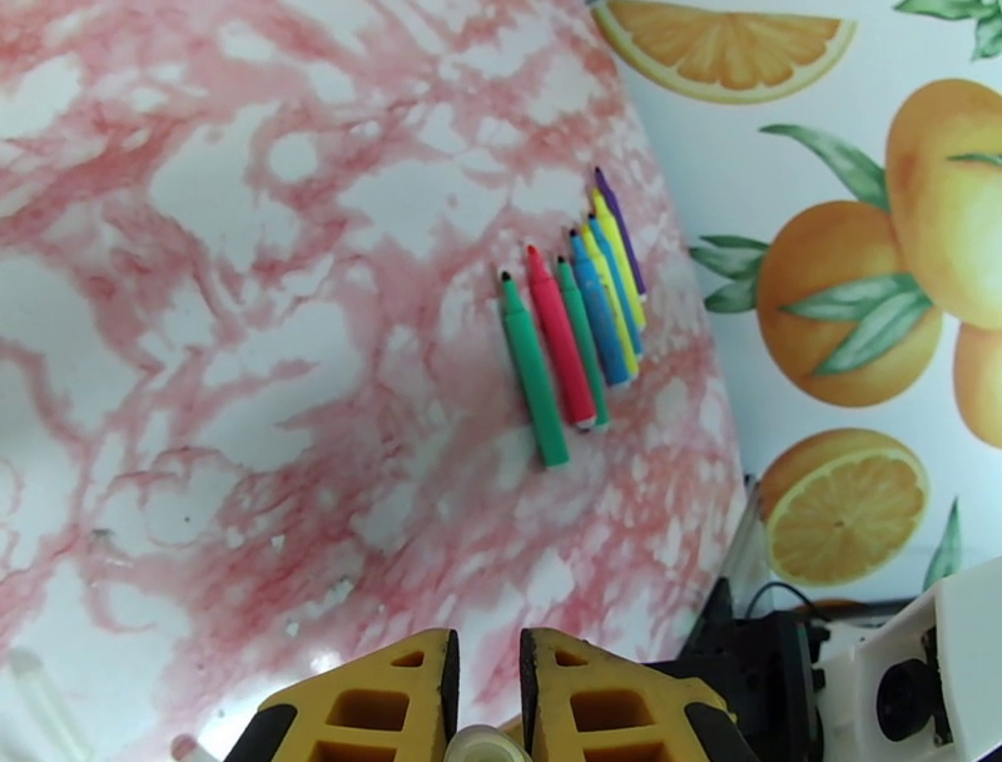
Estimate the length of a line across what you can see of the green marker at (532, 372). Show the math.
True span ≈ 12.0 cm
Endpoints: (504, 272), (559, 466)
Span in pixels = sqrt((559 - 504)^2 + (466 - 272)^2) = 202 px
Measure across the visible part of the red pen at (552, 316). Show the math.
True span ≈ 12.3 cm
Endpoints: (531, 245), (587, 427)
Span in pixels = sqrt((587 - 531)^2 + (427 - 245)^2) = 190 px
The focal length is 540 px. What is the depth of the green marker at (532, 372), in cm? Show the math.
Depth = focal length * true span / span in pixels = 540 * 12.0 / 202 = 32.1 cm
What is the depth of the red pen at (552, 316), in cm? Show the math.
Depth = focal length * true span / span in pixels = 540 * 12.3 / 190 = 35.0 cm
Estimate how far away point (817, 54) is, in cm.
43.3
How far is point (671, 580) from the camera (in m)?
0.443
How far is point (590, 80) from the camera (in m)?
0.472
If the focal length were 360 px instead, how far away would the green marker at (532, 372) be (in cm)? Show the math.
Depth = focal length * true span / span in pixels = 360 * 12.0 / 202 = 21.4 cm
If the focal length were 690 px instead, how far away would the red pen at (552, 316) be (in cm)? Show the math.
Depth = focal length * true span / span in pixels = 690 * 12.3 / 190 = 44.7 cm
